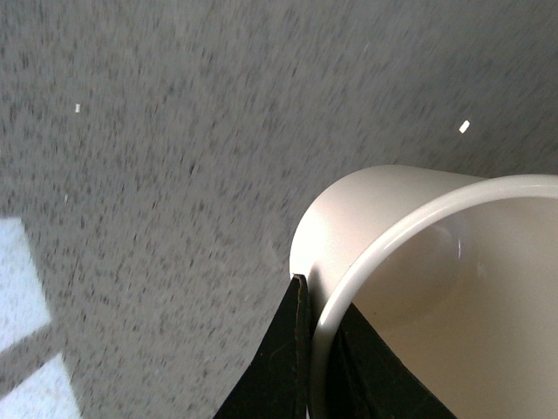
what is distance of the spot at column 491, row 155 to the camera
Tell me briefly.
The spot at column 491, row 155 sits about 251 millimeters away.

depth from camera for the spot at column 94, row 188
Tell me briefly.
Roughly 219 millimeters.

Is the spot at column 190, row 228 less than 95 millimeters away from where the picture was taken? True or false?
false

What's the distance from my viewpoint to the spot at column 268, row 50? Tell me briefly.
The camera is 236 millimeters from the spot at column 268, row 50.

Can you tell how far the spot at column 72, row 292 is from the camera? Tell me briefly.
The spot at column 72, row 292 sits about 217 millimeters away.

